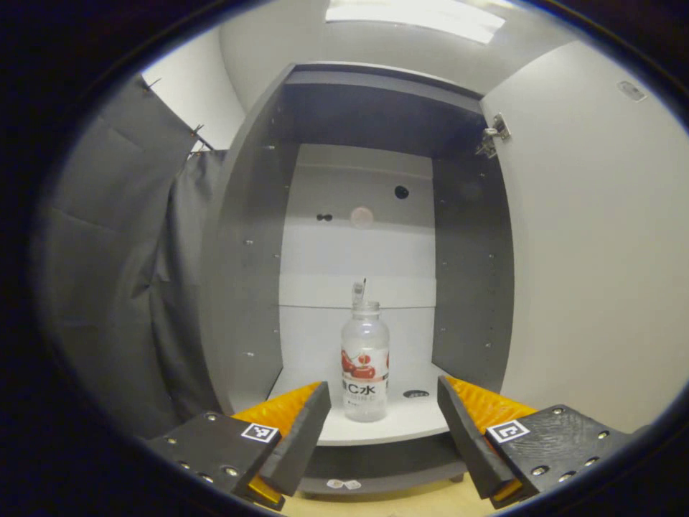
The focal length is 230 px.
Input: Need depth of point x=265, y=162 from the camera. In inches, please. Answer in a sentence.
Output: The estimated depth of point x=265, y=162 from the camera is 12.5 inches.
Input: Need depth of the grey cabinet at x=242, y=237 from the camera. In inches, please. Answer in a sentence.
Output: The estimated depth of the grey cabinet at x=242, y=237 from the camera is 10.5 inches.
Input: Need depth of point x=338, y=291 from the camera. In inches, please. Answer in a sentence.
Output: The estimated depth of point x=338, y=291 from the camera is 19.8 inches.
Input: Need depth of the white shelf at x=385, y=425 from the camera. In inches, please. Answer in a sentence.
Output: The estimated depth of the white shelf at x=385, y=425 from the camera is 9.2 inches.
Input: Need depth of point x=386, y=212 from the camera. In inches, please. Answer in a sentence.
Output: The estimated depth of point x=386, y=212 from the camera is 21.2 inches.
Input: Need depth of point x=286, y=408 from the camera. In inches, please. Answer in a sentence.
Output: The estimated depth of point x=286, y=408 from the camera is 4.0 inches.
